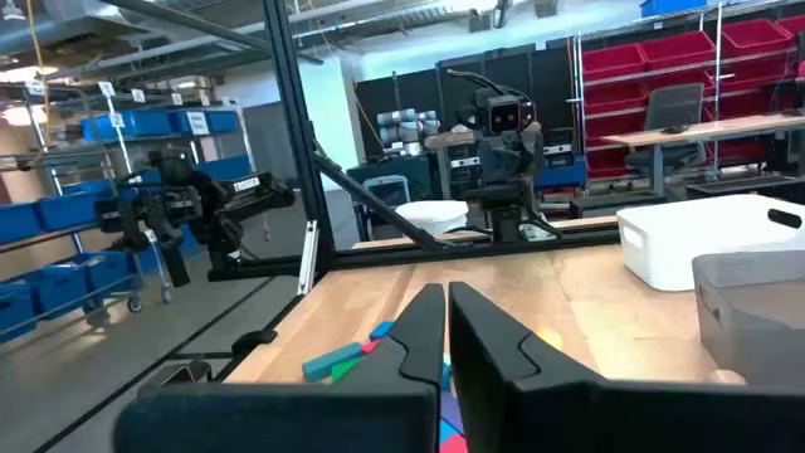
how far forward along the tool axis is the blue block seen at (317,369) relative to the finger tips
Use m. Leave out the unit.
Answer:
0.272
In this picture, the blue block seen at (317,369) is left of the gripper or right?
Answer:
left
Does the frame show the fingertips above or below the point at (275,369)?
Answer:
above
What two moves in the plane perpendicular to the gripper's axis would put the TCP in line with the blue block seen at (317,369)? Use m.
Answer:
0.107 left; 0.250 down
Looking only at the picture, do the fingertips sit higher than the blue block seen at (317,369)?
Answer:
yes
